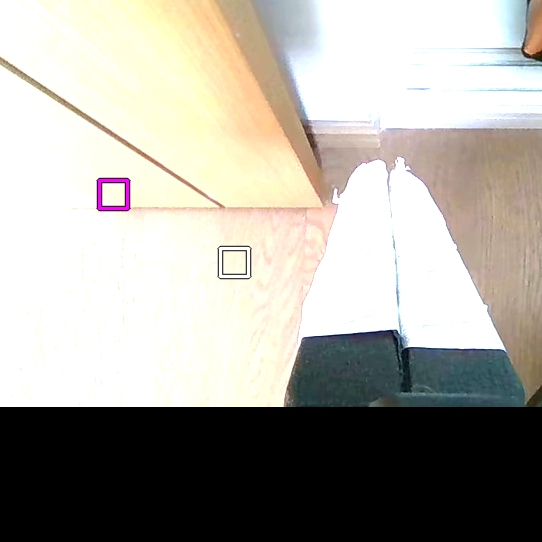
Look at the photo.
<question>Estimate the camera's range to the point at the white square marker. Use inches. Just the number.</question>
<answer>28.4</answer>
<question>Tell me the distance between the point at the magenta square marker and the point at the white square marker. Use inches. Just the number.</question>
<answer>7.8</answer>
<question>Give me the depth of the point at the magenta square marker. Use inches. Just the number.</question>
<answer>26.3</answer>
